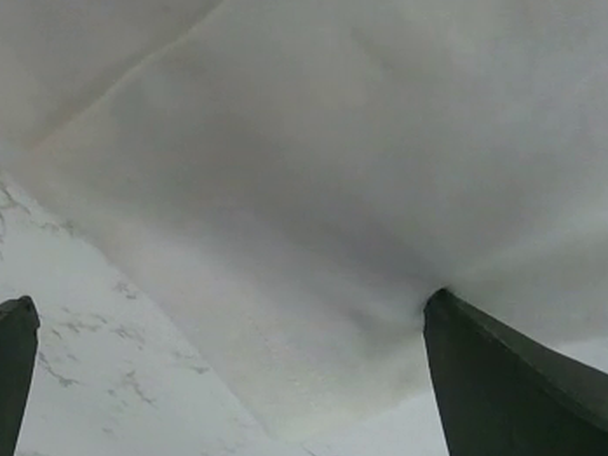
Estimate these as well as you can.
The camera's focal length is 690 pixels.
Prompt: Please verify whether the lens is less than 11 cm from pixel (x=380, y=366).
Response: No.

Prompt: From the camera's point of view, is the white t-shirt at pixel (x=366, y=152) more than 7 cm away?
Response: Yes.

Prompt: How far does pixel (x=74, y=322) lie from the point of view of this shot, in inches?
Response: 7.6 in from the camera.

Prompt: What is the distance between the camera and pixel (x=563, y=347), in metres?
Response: Depth: 0.155 m.

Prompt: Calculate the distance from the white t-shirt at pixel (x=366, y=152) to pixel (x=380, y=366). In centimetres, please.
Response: About 6.8 cm.

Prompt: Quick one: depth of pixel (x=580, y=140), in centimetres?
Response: Close to 11.8 cm.

